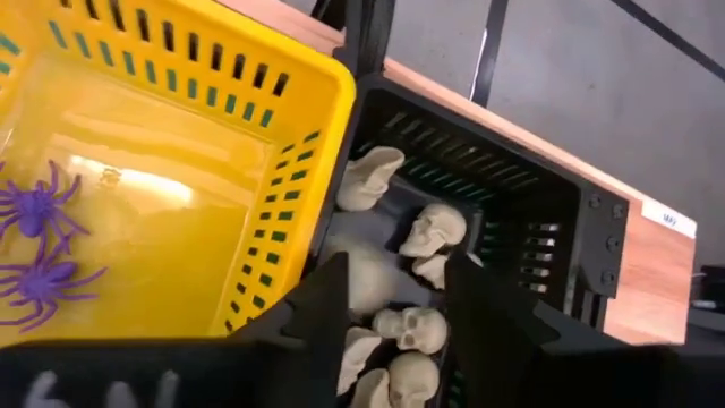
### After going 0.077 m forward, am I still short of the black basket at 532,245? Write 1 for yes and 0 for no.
0

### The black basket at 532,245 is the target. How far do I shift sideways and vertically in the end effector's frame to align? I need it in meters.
0.070 right / 0.024 down

